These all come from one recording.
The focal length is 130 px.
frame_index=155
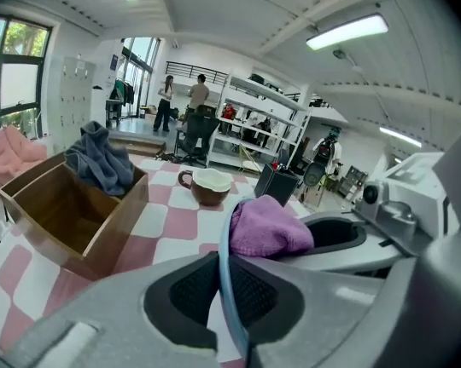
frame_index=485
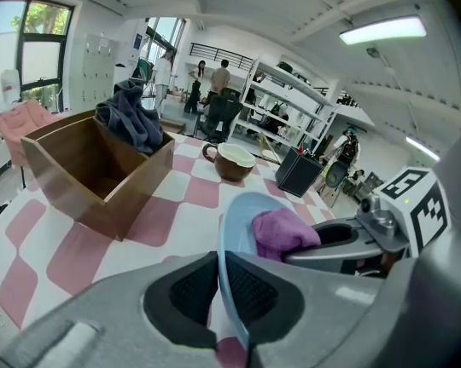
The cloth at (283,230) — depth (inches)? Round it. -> approx. 5 inches
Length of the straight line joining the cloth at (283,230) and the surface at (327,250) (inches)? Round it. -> approx. 2 inches
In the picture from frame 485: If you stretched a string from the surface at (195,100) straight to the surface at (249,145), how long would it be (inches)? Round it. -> approx. 91 inches
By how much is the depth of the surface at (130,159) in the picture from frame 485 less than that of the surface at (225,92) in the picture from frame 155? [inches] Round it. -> 76 inches
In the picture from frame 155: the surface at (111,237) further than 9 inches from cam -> no
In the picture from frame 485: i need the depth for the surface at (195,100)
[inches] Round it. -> approx. 141 inches
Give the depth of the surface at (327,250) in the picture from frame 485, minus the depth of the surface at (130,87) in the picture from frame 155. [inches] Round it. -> -112 inches
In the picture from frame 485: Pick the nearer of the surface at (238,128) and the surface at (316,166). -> the surface at (316,166)
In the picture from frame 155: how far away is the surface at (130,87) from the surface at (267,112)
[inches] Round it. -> approx. 171 inches
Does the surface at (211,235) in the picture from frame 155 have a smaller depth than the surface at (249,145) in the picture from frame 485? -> yes
